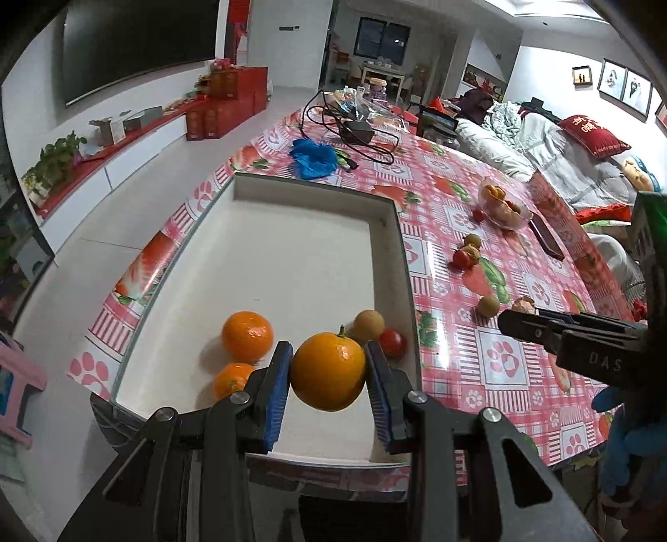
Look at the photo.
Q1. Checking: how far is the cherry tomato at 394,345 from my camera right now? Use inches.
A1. approx. 7.5 in

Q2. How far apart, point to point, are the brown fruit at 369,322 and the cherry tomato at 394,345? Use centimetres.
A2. approx. 2.7 cm

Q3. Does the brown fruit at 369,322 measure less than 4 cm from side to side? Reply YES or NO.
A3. YES

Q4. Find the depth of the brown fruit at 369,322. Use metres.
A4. approx. 0.197 m

